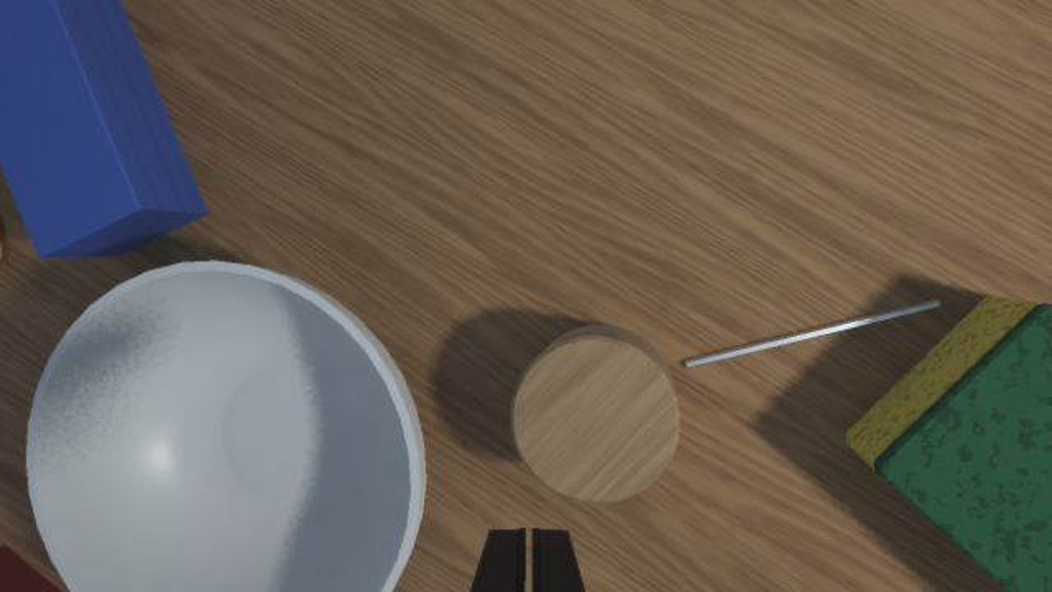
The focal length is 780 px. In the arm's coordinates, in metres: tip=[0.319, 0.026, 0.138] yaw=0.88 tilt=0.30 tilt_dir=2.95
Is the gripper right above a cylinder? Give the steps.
Cylinder: at (595, 415)
Going straight down, the gripper lands at: (588, 404)
Offset right in the picture ≈ 0.003 m
Offset up in the picture ≈ -0.003 m
Picture right, in the arm's axes = (cos(yaw), sin(yaw)) = (cos(0.88), sin(0.88)) = (0.637, 0.771)
Picture up, in the arm's axes = (-sin(yaw), cos(yaw)) = (-0.771, 0.637)
Move = offset right * picture right + offset up * picture up = 0.003 * (0.637, 0.771) + (-0.003) * (-0.771, 0.637) = (0.004, 0.000) m
New position = tip + move = (0.319, 0.026) + (0.004, 0.000) = (0.323, 0.026) m
Length of the move = sqrt(0.004^2 + 0.000^2) = 0.004 m
Lined up (within 0.02 m)? 0.004 < 0.02, so yes
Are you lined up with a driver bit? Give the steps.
Driver bit: at (814, 333)
Going straight down, the gripper lands at: (588, 404)
Offset right in the picture ≈ 0.073 m
Offset up in the picture ≈ 0.020 m
Picture right, in the arm's axes = (cos(yaw), sin(yaw)) = (cos(0.88), sin(0.88)) = (0.637, 0.771)
Picture up, in the arm's axes = (-sin(yaw), cos(yaw)) = (-0.771, 0.637)
Move = offset right * picture right + offset up * picture up = 0.073 * (0.637, 0.771) + 0.020 * (-0.771, 0.637) = (0.031, 0.069) m
New position = tip + move = (0.319, 0.026) + (0.031, 0.069) = (0.350, 0.095) m
Length of the move = sqrt(0.031^2 + 0.069^2) = 0.076 m
Lined up (within 0.02 m)? 0.076 >= 0.02, so no
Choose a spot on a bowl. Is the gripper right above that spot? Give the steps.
Bowl: at (224, 441)
Going straight down, the gripper lands at: (588, 404)
Offset right in the picture ≈ -0.143 m
Offset up in the picture ≈ -0.026 m
Picture right, in the arm's axes = (cos(yaw), sin(yaw)) = (cos(0.88), sin(0.88)) = (0.637, 0.771)
Picture up, in the arm's axes = (-sin(yaw), cos(yaw)) = (-0.771, 0.637)
Move = offset right * picture right + offset up * picture up = -0.143 * (0.637, 0.771) + (-0.026) * (-0.771, 0.637) = (-0.071, -0.127) m
New position = tip + move = (0.319, 0.026) + (-0.071, -0.127) = (0.248, -0.101) m
Length of the move = sqrt((-0.071)^2 + (-0.127)^2) = 0.145 m
Lined up (within 0.02 m)? 0.145 >= 0.02, so no
